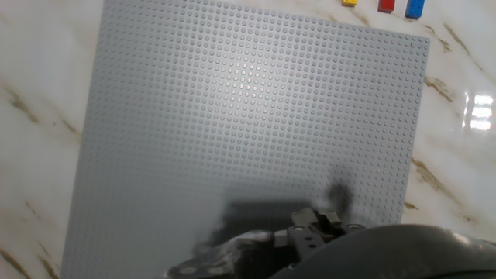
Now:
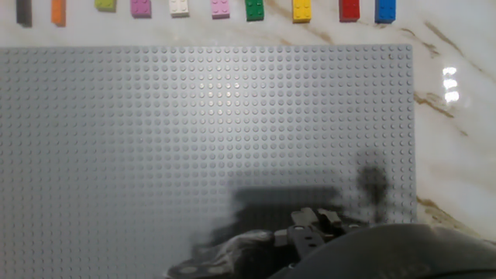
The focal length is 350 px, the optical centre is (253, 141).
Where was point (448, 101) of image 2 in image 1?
[450, 88]
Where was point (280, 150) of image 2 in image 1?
[312, 101]
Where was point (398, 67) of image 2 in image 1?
[416, 54]
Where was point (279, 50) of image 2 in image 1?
[326, 24]
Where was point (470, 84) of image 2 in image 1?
[470, 78]
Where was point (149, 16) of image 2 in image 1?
out of view
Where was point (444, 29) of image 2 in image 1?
[458, 31]
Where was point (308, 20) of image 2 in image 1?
[354, 5]
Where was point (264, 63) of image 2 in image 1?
[313, 32]
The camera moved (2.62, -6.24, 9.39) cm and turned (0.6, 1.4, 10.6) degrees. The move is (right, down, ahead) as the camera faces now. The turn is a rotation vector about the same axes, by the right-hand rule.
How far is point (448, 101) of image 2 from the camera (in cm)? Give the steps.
In image 1: (450, 88)
Lens distortion: small
Without the rotation = (450, 88) rotated by (-0.6, -1.4, -10.6) degrees = (426, 58)
Parallax in y = 58 - 101 = -43 px
Pixels from centre = 58 - 141 = -83 px
Depth = (focal length * move down - pixels from centre * move ahead) / parallax = (350 * (-6.24) - (-83) * 9.39) / (-43) = (-2184 - (-779.37)) / (-43) = -1404.63 / (-43) = 32.7 cm
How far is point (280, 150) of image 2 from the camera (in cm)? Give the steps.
In image 1: (312, 101)
Lens distortion: small
Without the rotation = (312, 101) rotated by (-0.6, -1.4, -10.6) degrees = (295, 95)
Parallax in y = 95 - 150 = -55 px
Pixels from centre = 95 - 141 = -46 px
Depth = (focal length * move down - pixels from centre * move ahead) / parallax = (350 * (-6.24) - (-46) * 9.39) / (-55) = (-2184 - (-431.94)) / (-55) = -1752.06 / (-55) = 31.9 cm
